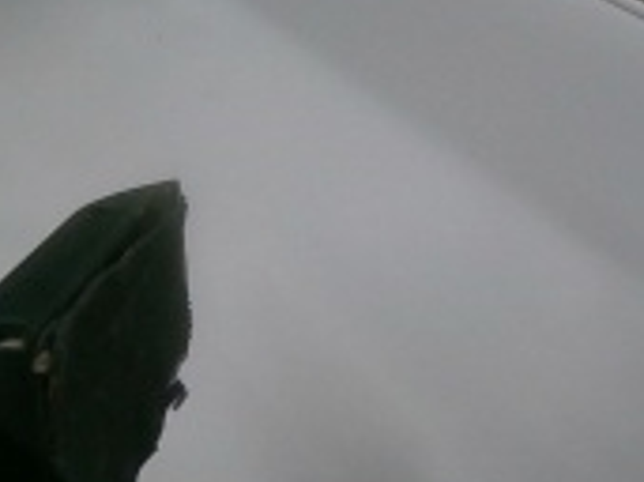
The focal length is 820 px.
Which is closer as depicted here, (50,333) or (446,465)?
(50,333)

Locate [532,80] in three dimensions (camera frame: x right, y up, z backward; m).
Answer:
(0.061, 0.046, -0.231)

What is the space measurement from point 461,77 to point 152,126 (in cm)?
9.1

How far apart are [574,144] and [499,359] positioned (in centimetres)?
7.0

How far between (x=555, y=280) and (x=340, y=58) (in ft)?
0.340

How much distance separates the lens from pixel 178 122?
239mm

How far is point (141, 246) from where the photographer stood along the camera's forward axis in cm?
7.6

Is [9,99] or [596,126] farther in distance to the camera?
[9,99]

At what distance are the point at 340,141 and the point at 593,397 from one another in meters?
0.098

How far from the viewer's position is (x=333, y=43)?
25.5 cm

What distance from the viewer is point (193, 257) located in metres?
0.204

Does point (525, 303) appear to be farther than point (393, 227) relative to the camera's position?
No

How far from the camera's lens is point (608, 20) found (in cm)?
24.5

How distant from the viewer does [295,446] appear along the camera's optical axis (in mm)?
167

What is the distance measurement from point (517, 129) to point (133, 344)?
0.164 meters

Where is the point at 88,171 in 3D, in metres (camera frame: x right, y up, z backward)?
(-0.063, 0.019, -0.230)

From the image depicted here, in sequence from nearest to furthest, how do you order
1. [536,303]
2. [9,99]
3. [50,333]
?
[50,333] < [536,303] < [9,99]

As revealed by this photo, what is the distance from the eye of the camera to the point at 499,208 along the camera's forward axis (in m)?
0.200

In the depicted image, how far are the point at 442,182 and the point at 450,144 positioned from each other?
14 millimetres

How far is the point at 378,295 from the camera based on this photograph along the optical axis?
0.618 ft

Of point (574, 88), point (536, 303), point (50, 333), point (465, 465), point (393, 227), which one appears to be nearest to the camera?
point (50, 333)

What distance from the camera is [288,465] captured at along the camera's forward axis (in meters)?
0.164

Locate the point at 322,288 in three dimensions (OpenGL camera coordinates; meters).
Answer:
(0.001, -0.011, -0.192)
